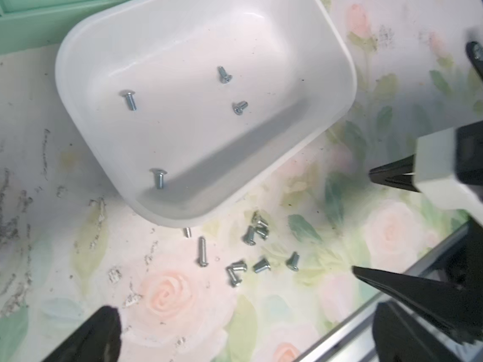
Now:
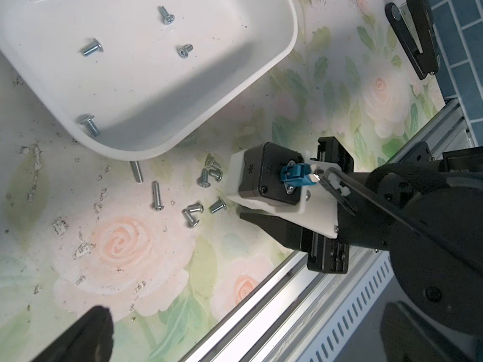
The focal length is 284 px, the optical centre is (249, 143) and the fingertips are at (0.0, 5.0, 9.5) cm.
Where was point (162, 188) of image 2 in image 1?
[208, 244]
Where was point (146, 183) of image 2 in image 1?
[193, 238]
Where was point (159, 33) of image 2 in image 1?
[216, 92]
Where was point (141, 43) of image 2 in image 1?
[199, 102]
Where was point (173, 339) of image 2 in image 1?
out of view
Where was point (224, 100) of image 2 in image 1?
[277, 163]
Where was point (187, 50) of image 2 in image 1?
[242, 107]
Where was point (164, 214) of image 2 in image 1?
[208, 270]
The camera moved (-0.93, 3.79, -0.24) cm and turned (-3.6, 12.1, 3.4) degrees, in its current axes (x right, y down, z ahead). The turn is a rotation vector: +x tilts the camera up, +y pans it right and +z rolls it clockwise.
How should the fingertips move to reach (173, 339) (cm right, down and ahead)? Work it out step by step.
Match in image 1: out of view, so can't triangulate
Depth ≈ 25.1 cm
Right of the camera ≈ -6.7 cm
Down from the camera ≈ 16.2 cm
From the fingertips = (right, down, depth) - fingertips = (-6.7, 16.2, 25.1) - (0.0, 5.0, 9.5) = (-6.7, 11.2, 15.6) cm
If I closed now, would that point be between the fingertips? no
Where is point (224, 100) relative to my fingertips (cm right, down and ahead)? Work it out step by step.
Match in image 1: (277, 163)
Lens distortion: small
With the camera's turn undone = (277, 163) rotated by (3.6, -12.1, -3.4) degrees = (217, 145)
Shift in y = 145 - 100 = 45 px
Pixels from centre = 145 - 143 = 2 px
Depth = (focal length · move down - pixels from centre · move ahead) / shift = (284 · 3.79 - 2 · (-0.24)) / 45 = (1076.36 - (-0.48)) / 45 = 1076.84 / 45 = 23.9 cm
Right of the camera ≈ -2.1 cm
Down from the camera ≈ -3.4 cm
From the fingertips = (right, down, depth) - fingertips = (-2.1, -3.4, 23.9) - (0.0, 5.0, 9.5) = (-2.1, -8.4, 14.4) cm
If I closed now, would that point be between the fingertips? no
